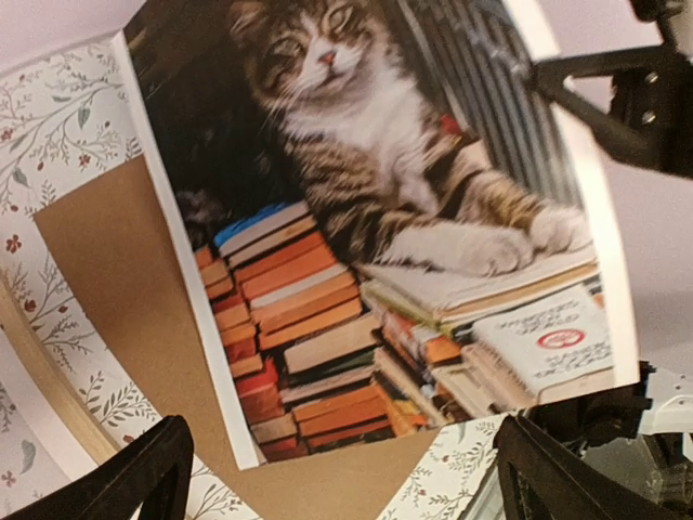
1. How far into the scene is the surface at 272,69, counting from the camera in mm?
213 mm
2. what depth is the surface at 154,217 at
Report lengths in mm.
303 mm
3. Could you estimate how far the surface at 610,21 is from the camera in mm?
295 mm
